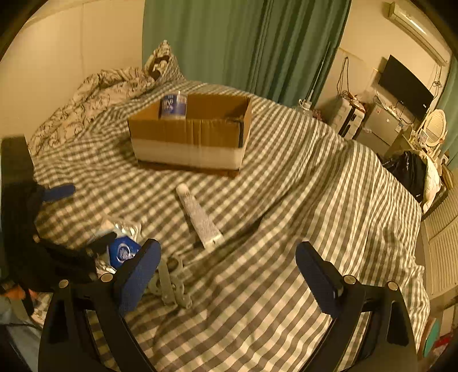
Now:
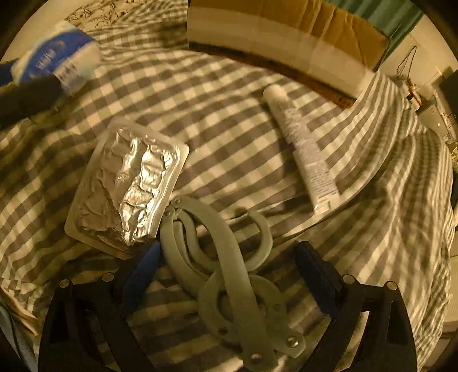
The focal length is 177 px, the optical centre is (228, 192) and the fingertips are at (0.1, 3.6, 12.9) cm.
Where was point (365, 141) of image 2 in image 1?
[258, 192]
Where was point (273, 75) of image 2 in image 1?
[183, 174]
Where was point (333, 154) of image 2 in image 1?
[222, 212]
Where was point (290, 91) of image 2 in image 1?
[191, 183]
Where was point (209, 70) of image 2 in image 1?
[148, 182]
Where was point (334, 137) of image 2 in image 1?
[223, 200]
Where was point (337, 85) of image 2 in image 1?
[220, 166]
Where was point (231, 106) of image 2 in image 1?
[160, 202]
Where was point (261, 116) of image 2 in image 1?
[175, 204]
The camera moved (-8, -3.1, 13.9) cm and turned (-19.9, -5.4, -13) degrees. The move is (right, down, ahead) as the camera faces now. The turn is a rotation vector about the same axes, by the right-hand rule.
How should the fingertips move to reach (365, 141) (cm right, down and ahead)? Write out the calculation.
Same point in image 1: (258, 192)
Lens distortion: too large to triangulate
Depth ≈ 17.4 cm
Right of the camera ≈ 18.0 cm
Down from the camera ≈ -6.7 cm
From the fingertips = (right, down, depth) − fingertips = (18.0, -6.7, 17.4) − (0.1, 3.6, 12.9) = (17.9, -10.3, 4.5) cm
Between the fingers? no
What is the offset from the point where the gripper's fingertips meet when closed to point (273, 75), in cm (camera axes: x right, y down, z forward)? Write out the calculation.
Same point in image 1: (183, 174)
Lens distortion: too large to triangulate
Depth ≈ 14.9 cm
Right of the camera ≈ 4.6 cm
Down from the camera ≈ -12.0 cm
From the fingertips = (right, down, depth) − fingertips = (4.6, -12.0, 14.9) − (0.1, 3.6, 12.9) = (4.5, -15.6, 2.0) cm
Between the fingers? no
